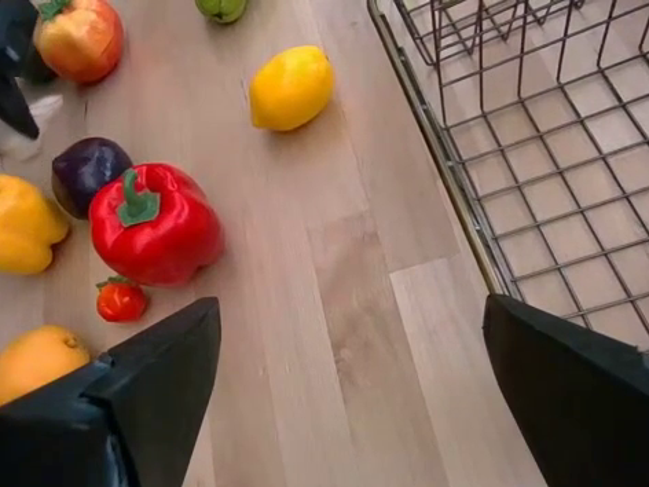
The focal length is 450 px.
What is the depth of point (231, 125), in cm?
37.5
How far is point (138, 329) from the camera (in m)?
0.34
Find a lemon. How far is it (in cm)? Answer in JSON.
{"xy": [289, 85], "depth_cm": 31.4}
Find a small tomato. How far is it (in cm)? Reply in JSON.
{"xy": [123, 299], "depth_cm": 32.1}
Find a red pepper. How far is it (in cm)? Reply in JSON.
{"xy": [156, 223], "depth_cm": 27.4}
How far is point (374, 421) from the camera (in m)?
0.27
